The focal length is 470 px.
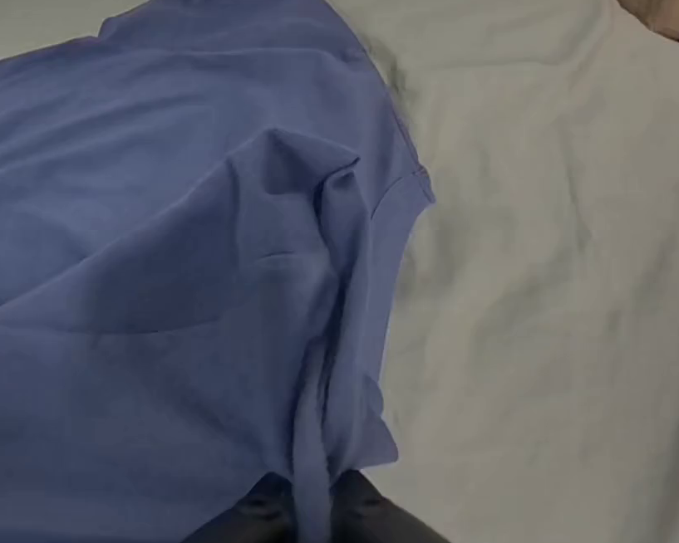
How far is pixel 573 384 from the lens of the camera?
0.653 ft

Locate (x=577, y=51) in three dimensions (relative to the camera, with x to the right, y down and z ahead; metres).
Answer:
(0.214, -0.196, 0.361)

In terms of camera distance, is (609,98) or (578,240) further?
(609,98)

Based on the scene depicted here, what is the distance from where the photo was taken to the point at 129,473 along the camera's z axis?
16.3 cm

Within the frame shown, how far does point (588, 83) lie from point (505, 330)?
253 millimetres

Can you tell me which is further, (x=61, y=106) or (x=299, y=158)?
(x=61, y=106)

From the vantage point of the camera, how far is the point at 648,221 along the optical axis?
10.11 inches

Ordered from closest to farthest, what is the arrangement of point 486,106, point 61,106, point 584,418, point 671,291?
point 584,418 < point 671,291 < point 61,106 < point 486,106

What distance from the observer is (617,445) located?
183 mm

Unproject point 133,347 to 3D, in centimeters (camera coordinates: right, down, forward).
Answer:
(-8.9, 3.3, 18.9)

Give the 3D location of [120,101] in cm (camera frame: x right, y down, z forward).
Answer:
(-12.9, -10.3, 25.1)

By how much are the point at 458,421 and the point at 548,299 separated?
0.081 metres

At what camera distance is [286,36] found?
28.6 cm

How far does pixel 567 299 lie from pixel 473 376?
70mm

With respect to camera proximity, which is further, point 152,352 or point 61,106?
point 61,106

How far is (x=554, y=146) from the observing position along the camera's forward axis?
0.938ft

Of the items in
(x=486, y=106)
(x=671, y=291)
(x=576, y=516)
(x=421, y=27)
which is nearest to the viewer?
(x=576, y=516)

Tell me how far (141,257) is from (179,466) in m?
0.094

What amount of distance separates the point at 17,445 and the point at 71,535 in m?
0.049

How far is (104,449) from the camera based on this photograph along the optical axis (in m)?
0.167

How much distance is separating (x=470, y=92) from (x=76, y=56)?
0.283 metres

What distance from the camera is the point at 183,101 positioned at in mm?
252

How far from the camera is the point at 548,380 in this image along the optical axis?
0.200 meters
